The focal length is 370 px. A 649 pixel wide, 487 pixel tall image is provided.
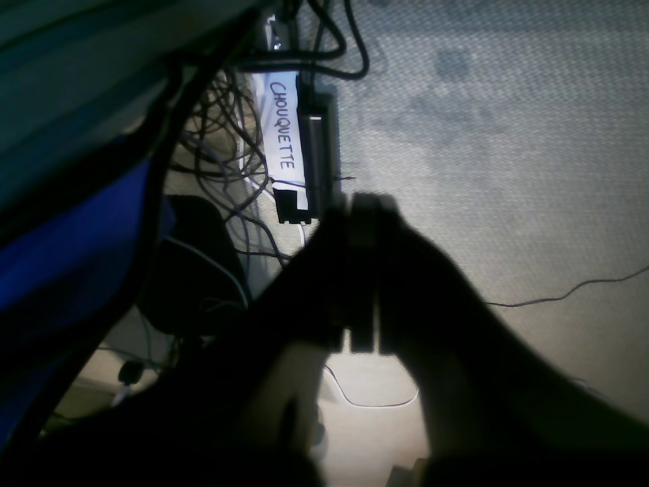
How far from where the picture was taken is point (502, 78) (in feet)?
1.348

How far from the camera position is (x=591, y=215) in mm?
496

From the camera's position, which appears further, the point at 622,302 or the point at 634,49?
the point at 622,302

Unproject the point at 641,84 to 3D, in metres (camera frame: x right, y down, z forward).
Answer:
(0.363, -0.182, 0.384)

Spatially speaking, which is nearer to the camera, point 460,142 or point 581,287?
point 460,142

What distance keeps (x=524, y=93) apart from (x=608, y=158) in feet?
0.497

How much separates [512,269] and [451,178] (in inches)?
7.95

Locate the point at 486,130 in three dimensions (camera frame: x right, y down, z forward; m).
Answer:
(0.206, -0.144, 0.450)

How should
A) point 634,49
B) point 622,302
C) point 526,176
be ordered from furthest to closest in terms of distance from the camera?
point 622,302 > point 526,176 > point 634,49

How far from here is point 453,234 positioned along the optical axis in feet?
1.809

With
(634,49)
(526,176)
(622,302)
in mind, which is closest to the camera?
(634,49)

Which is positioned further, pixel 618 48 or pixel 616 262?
pixel 616 262

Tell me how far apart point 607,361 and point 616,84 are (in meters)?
0.549

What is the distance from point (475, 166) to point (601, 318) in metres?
0.394

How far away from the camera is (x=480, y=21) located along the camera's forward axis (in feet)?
1.249

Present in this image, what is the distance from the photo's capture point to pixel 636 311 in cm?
58.3

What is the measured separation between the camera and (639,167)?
0.442 m

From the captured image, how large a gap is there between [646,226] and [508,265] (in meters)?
0.201

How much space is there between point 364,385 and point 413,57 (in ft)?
2.331

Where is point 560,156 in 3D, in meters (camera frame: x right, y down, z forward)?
(0.310, -0.114, 0.452)

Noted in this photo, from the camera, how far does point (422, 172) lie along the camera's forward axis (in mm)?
499

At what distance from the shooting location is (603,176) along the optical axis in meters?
0.458

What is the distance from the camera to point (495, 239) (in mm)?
545
